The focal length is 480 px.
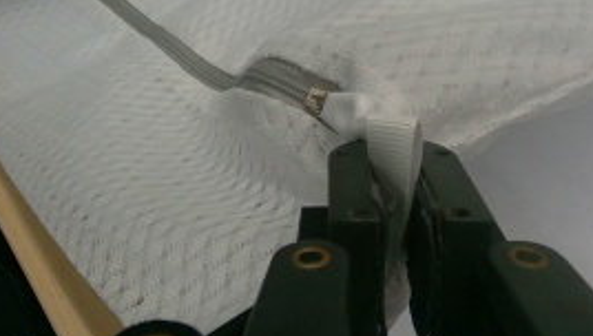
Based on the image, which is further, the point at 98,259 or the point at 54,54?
the point at 54,54

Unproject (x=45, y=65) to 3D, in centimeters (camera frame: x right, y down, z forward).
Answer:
(-13.0, -5.4, 26.4)

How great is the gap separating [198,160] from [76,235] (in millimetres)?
54

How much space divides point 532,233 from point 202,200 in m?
0.124

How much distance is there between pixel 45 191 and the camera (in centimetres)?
21.4

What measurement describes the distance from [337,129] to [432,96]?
1.64 inches

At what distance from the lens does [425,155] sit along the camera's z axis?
9.4 cm

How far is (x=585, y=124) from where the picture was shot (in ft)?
0.621

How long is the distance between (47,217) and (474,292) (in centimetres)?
18.4

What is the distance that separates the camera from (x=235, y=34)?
0.246 m

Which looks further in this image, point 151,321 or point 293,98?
point 293,98

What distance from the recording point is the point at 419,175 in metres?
0.089

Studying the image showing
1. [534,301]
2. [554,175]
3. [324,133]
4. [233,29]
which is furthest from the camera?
[233,29]

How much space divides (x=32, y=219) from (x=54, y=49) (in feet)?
0.333

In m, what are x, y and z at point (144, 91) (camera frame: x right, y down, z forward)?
(-0.072, -0.037, 0.239)

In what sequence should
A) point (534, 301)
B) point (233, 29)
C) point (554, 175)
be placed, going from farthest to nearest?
1. point (233, 29)
2. point (554, 175)
3. point (534, 301)

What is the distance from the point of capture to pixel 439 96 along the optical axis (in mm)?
154

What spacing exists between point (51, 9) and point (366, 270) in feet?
0.921

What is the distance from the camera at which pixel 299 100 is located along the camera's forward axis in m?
0.157

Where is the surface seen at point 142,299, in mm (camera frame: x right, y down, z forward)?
(-51, 44, 168)

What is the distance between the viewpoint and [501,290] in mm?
63

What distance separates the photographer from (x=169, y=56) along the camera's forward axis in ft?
0.818

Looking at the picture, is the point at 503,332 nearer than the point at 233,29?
Yes
